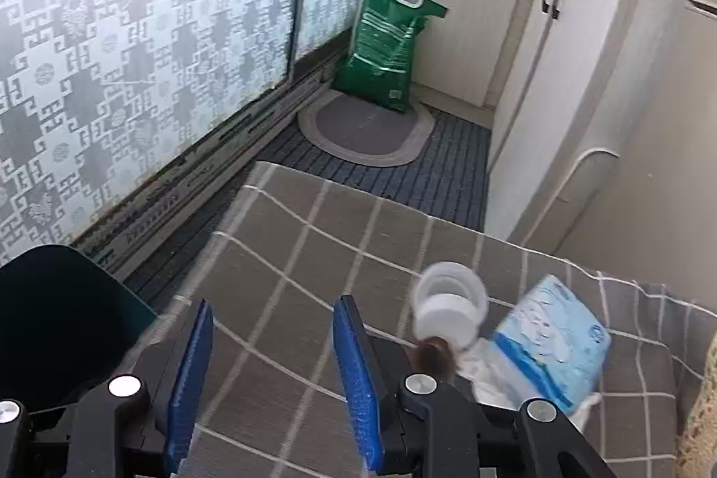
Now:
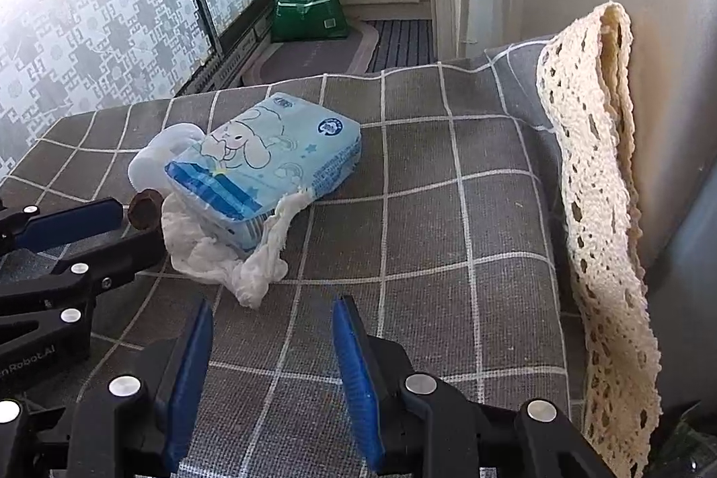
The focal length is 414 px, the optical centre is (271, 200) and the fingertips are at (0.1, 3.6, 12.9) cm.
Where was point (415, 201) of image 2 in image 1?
[618, 403]
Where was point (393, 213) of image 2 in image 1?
[605, 410]
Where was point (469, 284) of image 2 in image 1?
[645, 472]
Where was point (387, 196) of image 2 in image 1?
[603, 393]
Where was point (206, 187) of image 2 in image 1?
[530, 372]
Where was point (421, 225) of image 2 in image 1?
[621, 424]
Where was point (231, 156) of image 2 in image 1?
[542, 343]
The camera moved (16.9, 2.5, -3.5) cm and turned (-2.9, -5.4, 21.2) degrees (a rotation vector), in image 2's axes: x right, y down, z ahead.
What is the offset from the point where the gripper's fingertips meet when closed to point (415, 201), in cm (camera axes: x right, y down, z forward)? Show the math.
Match in image 1: (618, 403)
Lens distortion: too large to triangulate
Estimated depth ≈ 16.1 cm
Right of the camera ≈ 5.8 cm
Down from the camera ≈ 0.1 cm
From the fingertips = (right, down, depth) - fingertips = (5.8, 0.1, 16.1) - (0.1, 3.6, 12.9) = (5.7, -3.5, 3.2) cm
Between the fingers? no
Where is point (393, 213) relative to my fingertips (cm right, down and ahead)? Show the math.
Match in image 1: (605, 410)
Lens distortion: too large to triangulate
Estimated depth ≈ 16.3 cm
Right of the camera = (x - centre x) · depth / focal length = (393 - 271) · 16.3 / 414 = 4.8 cm
Down from the camera = (y - centre y) · depth / focal length = (213 - 200) · 16.3 / 414 = 0.5 cm
From the fingertips = (right, down, depth) - fingertips = (4.8, 0.5, 16.3) - (0.1, 3.6, 12.9) = (4.7, -3.1, 3.4) cm
Between the fingers? no
